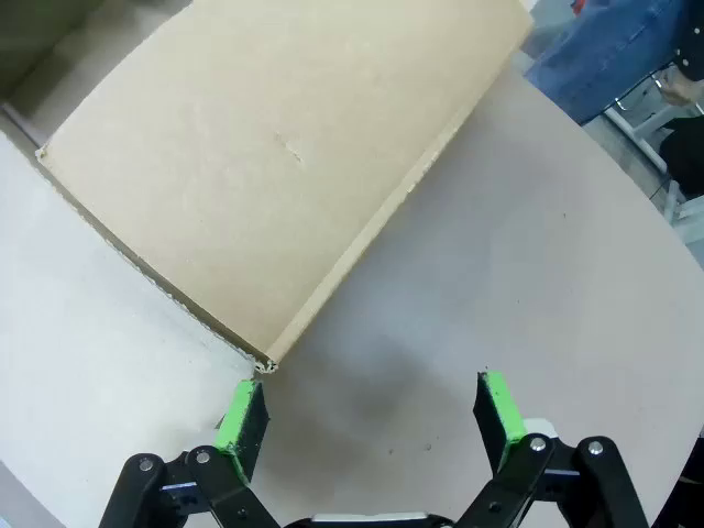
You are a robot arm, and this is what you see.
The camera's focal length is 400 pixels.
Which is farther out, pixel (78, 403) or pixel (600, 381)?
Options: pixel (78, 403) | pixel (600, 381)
pixel (600, 381)
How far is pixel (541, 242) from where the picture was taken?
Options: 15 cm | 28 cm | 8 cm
28 cm
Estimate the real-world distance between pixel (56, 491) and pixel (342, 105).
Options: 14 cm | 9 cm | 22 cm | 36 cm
22 cm
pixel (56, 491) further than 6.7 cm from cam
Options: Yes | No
Yes
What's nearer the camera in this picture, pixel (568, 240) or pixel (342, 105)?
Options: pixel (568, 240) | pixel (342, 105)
pixel (342, 105)
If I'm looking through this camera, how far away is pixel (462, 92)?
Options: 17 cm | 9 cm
17 cm
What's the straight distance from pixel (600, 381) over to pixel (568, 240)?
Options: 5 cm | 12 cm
12 cm
